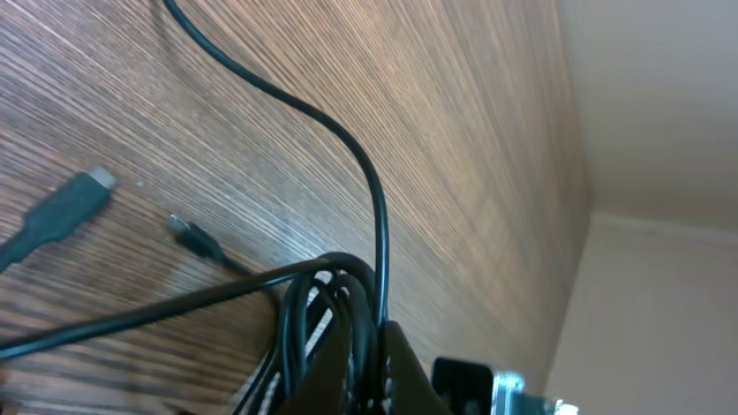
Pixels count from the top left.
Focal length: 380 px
camera depth of the spot at pixel [694, 370] - 66.0 cm
depth at the spot at pixel [679, 72] - 50.8 cm
camera-to-spot at pixel [63, 108] distance - 12.3 cm
depth reading for the spot at pixel [209, 204] - 16.6 cm
measured depth of the spot at pixel [480, 218] - 39.0 cm
the spot at pixel [432, 35] depth value - 27.9 cm
line length the spot at pixel [694, 370] to the spot at pixel [679, 72] - 52.3 cm
the spot at pixel [413, 375] depth estimate - 6.6 cm
